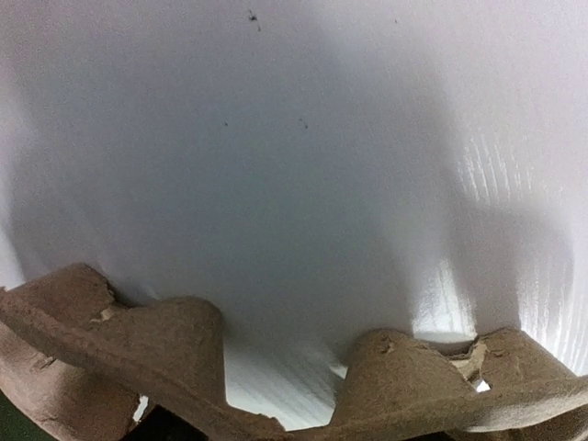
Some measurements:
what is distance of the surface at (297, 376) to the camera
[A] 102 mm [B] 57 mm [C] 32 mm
A
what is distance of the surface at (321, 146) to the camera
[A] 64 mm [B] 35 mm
A
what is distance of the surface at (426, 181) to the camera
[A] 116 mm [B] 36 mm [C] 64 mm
C
